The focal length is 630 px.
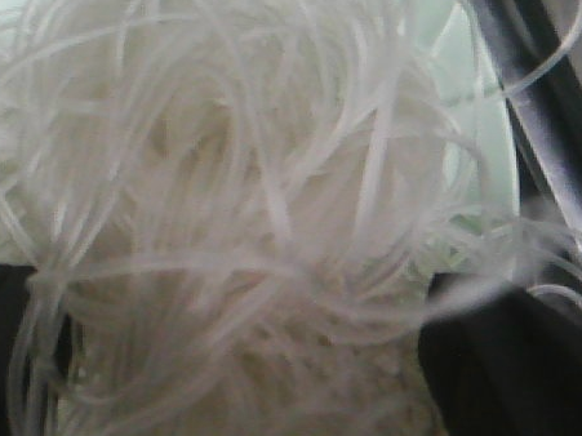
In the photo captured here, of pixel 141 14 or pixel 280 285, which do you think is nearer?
pixel 280 285

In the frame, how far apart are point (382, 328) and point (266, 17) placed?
0.210 ft

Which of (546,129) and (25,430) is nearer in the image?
(25,430)

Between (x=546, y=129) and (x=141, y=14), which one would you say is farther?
(x=546, y=129)

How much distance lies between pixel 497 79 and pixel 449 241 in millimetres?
54

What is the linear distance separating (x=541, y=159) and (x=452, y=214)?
34 millimetres

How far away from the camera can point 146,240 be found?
0.347ft

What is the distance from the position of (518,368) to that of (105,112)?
0.080 m

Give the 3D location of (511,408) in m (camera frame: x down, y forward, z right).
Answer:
(0.023, 0.083, 0.027)

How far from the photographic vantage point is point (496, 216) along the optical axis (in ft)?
0.493

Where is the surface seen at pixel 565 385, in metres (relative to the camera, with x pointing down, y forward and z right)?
(0.021, 0.084, 0.034)

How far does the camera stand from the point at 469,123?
161 mm

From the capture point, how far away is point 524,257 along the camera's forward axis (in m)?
0.168

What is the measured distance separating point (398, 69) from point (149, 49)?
51mm

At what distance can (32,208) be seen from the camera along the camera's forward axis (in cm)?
11.6

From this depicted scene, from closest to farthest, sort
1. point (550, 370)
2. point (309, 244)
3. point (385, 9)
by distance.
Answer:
point (550, 370) < point (309, 244) < point (385, 9)

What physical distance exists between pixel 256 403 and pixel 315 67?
62 millimetres

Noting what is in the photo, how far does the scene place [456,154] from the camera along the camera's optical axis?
0.156 metres

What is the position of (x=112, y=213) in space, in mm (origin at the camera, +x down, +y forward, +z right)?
(-1, 110, -31)

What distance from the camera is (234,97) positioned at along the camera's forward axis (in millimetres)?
113

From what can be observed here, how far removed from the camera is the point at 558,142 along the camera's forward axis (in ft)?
0.530

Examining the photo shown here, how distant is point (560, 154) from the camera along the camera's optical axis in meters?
0.161

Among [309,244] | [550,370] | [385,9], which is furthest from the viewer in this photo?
[385,9]
